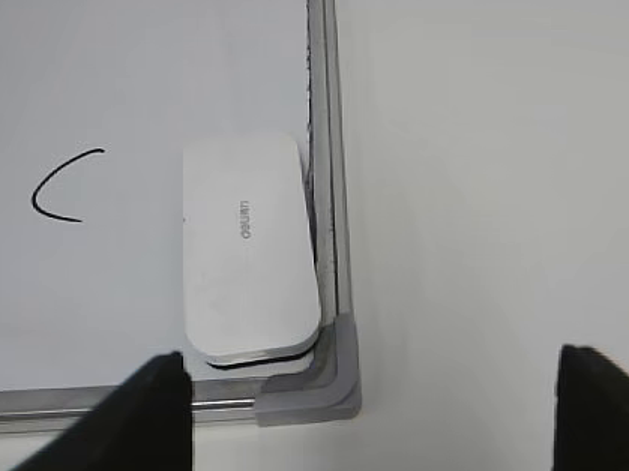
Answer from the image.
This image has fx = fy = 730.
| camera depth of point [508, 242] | 15.3 inches. |
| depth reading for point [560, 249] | 15.1 inches. |
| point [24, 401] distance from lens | 13.3 inches. |
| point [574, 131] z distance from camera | 17.1 inches. |
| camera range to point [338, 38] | 19.5 inches. |
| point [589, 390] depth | 3.9 inches. |
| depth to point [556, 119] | 17.4 inches. |
